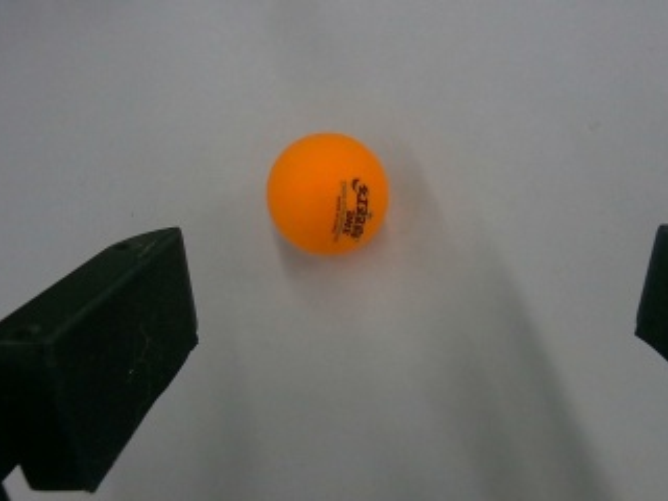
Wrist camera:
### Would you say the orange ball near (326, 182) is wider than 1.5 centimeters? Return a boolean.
true

